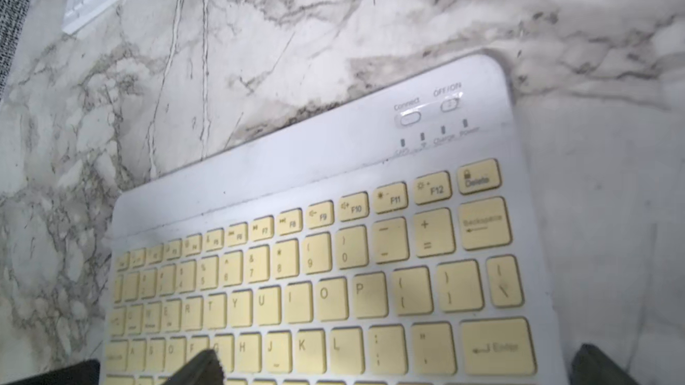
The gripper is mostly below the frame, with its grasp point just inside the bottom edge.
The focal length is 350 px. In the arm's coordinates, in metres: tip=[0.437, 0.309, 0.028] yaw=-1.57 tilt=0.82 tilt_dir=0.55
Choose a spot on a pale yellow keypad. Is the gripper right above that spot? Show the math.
Pale yellow keypad: pixel (431, 223)
Spot straight below the gripper: (424, 359)
Error right in the image ~ 0.003 m
Error up in the image ~ 0.040 m
Image right, in the arm's axes = (cos(yaw), sin(yaw)) = (cos(-1.57), sin(-1.57)) = (0.001, -1.000)
Image up, in the arm's axes = (-sin(yaw), cos(yaw)) = (1.000, 0.001)
Move = error right * image right + error up * image up = 0.003 * (0.001, -1.000) + 0.040 * (1.000, 0.001) = (0.040, -0.003) m
New position = tip + move = (0.437, 0.309) + (0.040, -0.003) = (0.477, 0.306) m
Length of the move = sqrt(0.040**2 + (-0.003)**2) = 0.040 m
Lined up (within 0.02 m)? 0.040 >= 0.02, so no
